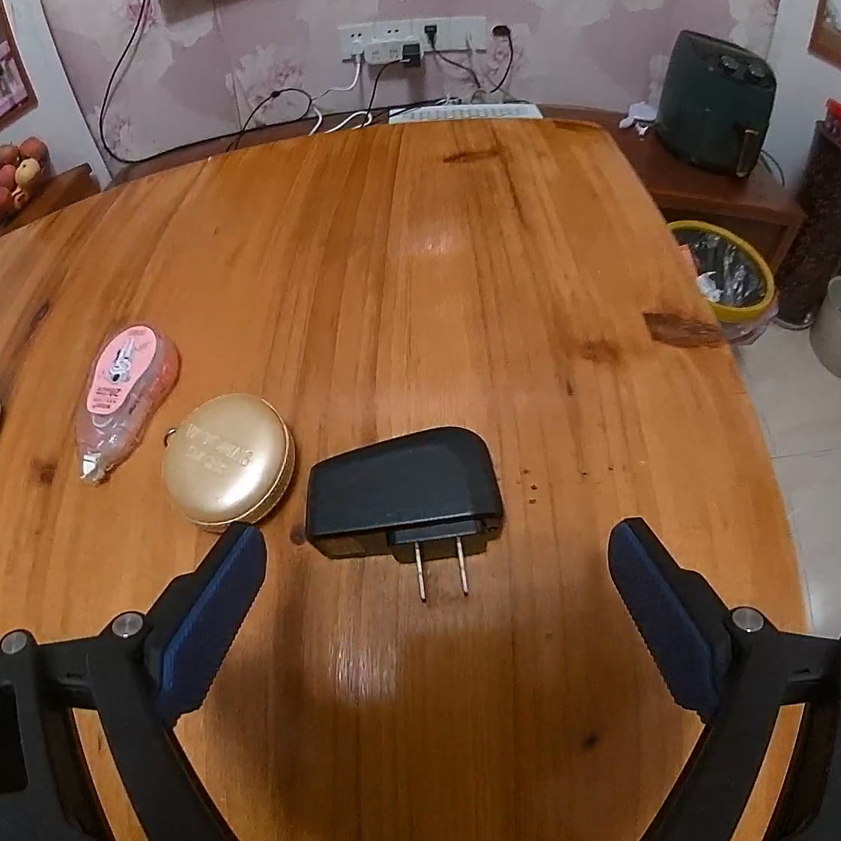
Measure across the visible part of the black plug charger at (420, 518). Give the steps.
Physical size ≈ 6.0 cm
Edges: (312, 546), (502, 498)
Size in pixels = √((502 − 312)² + (546 − 498)²) = 196 px
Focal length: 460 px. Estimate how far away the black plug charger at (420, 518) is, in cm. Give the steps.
Depth = focal length × physical size / size in pixels = 460 × 6.0 / 196 = 14.1 cm
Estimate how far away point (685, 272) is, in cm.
21.8
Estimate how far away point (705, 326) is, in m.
0.198
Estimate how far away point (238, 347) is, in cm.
20.4
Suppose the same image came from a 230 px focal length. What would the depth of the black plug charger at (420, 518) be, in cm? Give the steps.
Depth = focal length × physical size / size in pixels = 230 × 6.0 / 196 = 7.0 cm
